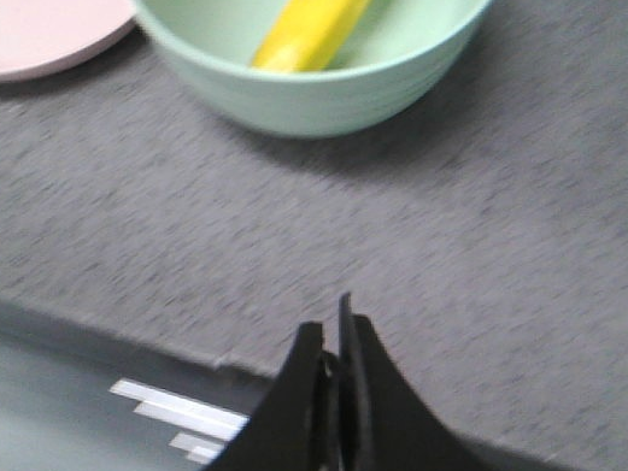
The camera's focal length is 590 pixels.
[request] How far apart are point <561, 195> and point <414, 10> in real space, point to point (centimeters)?
[reply] 15.1 centimetres.
[request] How far apart are point <289, 463> and point <624, 153> in real space, point to point (centimeters)?
[reply] 33.9 centimetres.
[request] How far apart are point <389, 42> and point <612, 414> in real space, point to point (centimeters)?
[reply] 24.7 centimetres.
[request] Figure out whether point <289, 463> or point <503, 375> is nearer the camera.
[reply] Point <289, 463>.
[request] What's the depth of point <624, 153> in this frame (centimeters)?
[reply] 34.5 centimetres.
[request] Please compare point <612, 414> and point <561, 195> and say which is nearer to the camera.
[reply] Point <612, 414>.
[request] Could you estimate how far point <389, 42> is from the camera (centimeters)?
[reply] 37.9 centimetres.
